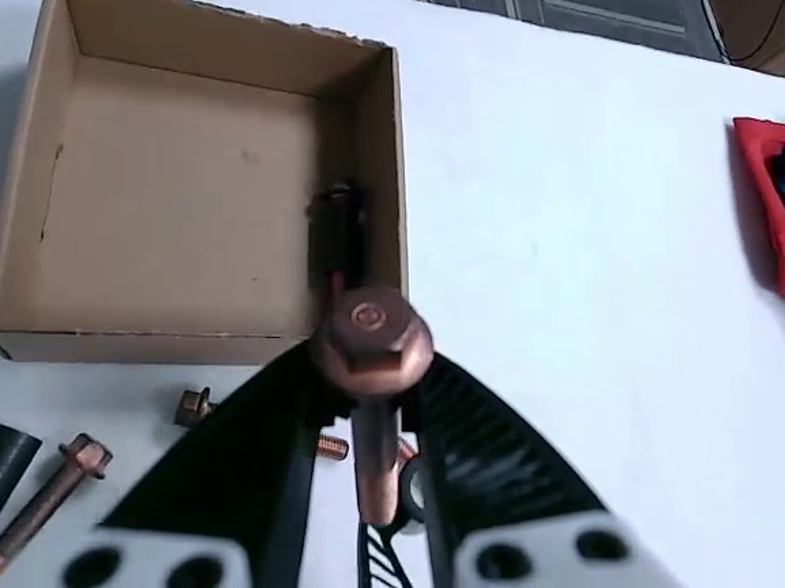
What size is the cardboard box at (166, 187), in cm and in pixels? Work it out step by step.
Physical size ≈ 16.9 cm
Edges: (10, 162), (404, 226)
Size in pixels = √((404 - 10)² + (226 - 162)²) = 399 px
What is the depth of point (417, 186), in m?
0.37
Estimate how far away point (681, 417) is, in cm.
36.9
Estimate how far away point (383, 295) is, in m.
0.12
